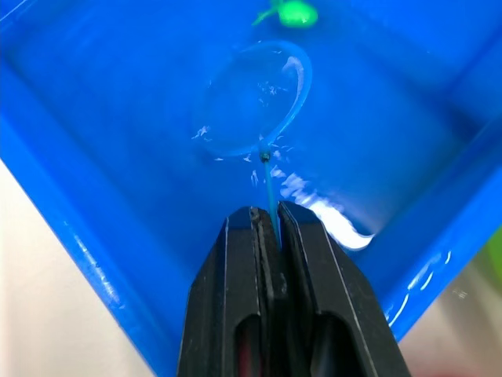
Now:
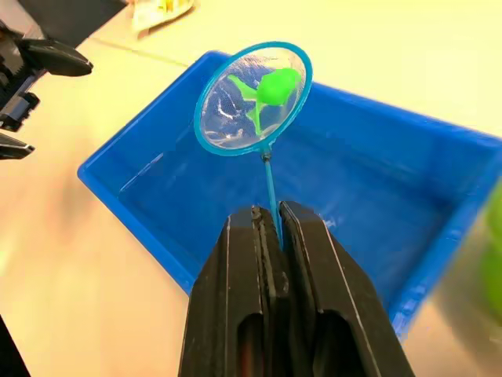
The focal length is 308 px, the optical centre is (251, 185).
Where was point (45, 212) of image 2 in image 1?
out of view
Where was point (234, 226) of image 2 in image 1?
on the gripper
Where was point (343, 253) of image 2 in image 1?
on the gripper
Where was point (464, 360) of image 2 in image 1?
hidden
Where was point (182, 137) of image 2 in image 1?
out of view
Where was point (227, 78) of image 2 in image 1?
out of view
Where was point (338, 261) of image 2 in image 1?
on the gripper
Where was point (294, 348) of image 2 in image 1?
on the gripper
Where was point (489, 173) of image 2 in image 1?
out of view
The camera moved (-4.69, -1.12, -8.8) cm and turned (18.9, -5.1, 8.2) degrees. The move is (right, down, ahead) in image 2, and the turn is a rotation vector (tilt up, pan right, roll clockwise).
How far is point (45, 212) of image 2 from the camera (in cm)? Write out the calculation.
In image 1: out of view, so can't triangulate
Depth by eye ≈ 37.9 cm
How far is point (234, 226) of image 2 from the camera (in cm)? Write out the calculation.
In image 1: it moves with the camera, so can't triangulate
Depth by eye ≈ 7.6 cm
